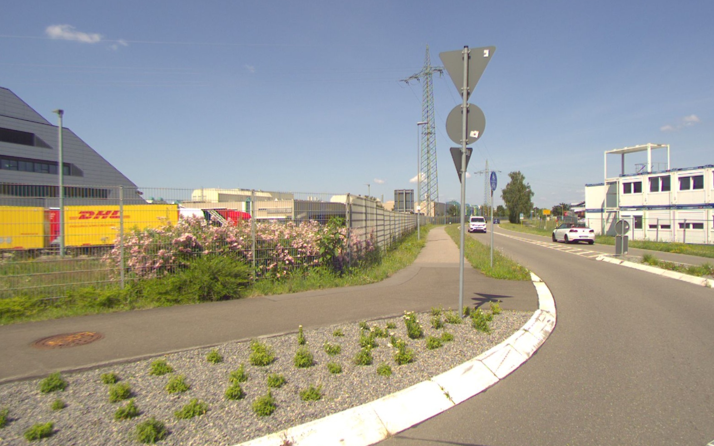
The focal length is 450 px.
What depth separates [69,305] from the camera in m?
7.38

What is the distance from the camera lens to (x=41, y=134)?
246 ft

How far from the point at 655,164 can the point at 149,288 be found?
147 ft

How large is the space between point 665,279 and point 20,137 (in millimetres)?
87403

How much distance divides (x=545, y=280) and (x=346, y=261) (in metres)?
4.97

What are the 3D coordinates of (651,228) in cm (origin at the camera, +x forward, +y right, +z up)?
(3629, 2383, -45)

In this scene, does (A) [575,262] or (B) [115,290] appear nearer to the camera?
(B) [115,290]

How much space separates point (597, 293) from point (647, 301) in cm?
103

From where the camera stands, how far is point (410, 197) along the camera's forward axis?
48.1m

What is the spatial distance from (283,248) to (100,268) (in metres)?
3.70

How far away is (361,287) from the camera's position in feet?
31.4

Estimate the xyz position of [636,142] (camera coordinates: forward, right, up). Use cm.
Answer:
(4116, 2568, 710)

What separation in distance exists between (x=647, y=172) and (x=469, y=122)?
37156 mm

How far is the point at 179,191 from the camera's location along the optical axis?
28.5 feet

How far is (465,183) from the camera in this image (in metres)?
6.68

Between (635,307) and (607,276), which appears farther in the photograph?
(607,276)

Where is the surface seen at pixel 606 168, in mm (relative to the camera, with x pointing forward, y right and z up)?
(44412, 24728, 5182)

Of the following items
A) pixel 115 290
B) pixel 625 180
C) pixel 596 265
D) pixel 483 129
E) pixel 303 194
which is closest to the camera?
pixel 483 129

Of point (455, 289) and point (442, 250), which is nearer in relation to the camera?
point (455, 289)

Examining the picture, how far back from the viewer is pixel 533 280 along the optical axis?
37.0 feet

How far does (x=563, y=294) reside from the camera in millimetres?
9126

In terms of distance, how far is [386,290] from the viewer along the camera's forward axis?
9262mm

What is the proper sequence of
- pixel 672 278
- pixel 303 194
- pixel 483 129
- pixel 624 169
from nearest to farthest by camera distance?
pixel 483 129 → pixel 303 194 → pixel 672 278 → pixel 624 169
